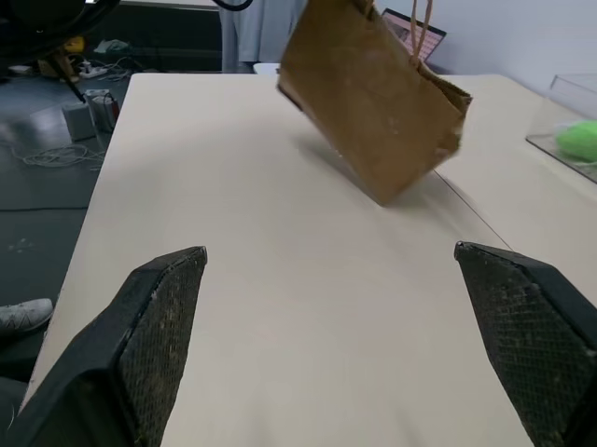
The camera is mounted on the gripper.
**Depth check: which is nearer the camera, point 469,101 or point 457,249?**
point 457,249

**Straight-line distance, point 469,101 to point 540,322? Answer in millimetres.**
290

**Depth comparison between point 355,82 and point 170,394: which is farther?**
point 355,82

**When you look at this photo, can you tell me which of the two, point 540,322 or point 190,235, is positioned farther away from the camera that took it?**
point 190,235

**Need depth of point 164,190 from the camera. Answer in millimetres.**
363

